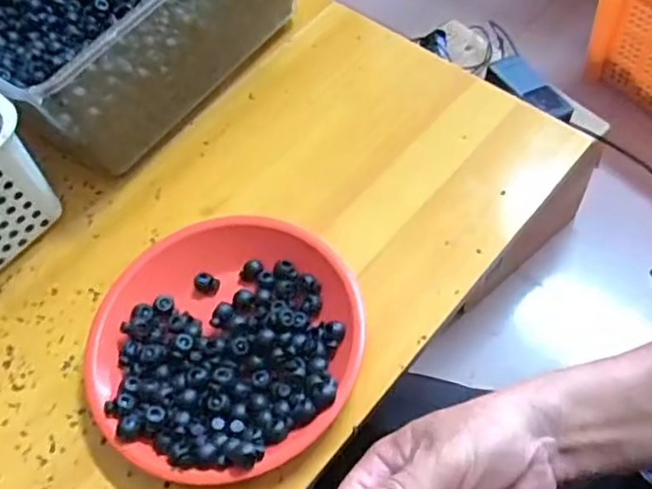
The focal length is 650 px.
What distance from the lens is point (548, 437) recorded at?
0.330 m

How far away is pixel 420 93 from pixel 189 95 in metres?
0.206

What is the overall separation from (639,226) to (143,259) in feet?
2.726

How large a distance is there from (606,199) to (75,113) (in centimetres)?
81.6

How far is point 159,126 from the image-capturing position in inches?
22.28

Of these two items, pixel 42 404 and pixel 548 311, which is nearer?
pixel 42 404

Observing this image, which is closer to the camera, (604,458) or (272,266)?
(604,458)

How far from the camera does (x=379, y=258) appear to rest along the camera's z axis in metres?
0.511

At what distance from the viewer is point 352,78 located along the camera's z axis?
2.000ft

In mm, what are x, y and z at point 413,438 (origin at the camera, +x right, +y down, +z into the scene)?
(46, 99, 330)

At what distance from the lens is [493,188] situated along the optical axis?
0.528 meters

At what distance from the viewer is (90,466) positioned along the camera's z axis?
463 millimetres

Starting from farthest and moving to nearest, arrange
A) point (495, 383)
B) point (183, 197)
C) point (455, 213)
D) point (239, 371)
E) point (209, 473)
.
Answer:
point (495, 383), point (183, 197), point (455, 213), point (239, 371), point (209, 473)

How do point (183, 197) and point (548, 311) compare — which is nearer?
point (183, 197)

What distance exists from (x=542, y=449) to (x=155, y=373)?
272 millimetres

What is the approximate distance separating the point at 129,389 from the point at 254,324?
95 mm

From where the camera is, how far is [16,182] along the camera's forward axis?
50.7cm

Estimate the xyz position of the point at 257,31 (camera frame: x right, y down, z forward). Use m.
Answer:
(-0.062, -0.199, 0.612)

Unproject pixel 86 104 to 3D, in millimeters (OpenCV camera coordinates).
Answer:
(-179, -107, 508)

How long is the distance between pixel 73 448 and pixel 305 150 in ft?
0.999

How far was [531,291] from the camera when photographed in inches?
40.76

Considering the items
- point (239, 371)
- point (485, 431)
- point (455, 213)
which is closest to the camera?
point (485, 431)

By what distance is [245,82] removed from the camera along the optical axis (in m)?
0.620
